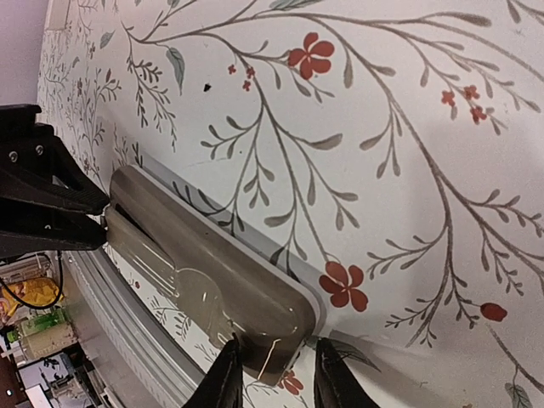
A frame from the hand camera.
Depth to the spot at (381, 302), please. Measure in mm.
82 millimetres, roughly.

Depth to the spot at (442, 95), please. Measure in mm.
61 millimetres, roughly.

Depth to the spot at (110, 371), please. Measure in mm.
404 millimetres, roughly.

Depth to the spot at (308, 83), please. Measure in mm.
83 millimetres, roughly.

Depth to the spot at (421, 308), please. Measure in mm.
74 millimetres, roughly.

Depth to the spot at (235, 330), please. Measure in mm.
98 millimetres, roughly.

